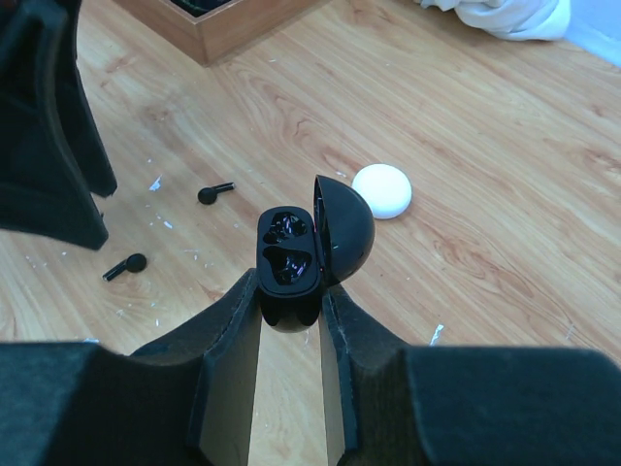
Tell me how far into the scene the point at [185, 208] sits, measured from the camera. 31.0 cm
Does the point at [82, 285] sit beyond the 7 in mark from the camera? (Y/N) Y
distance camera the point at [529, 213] 32.5 cm
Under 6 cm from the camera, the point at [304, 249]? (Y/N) N
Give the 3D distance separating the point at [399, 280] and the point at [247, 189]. 14.5 cm
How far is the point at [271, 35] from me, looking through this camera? 42.7 cm
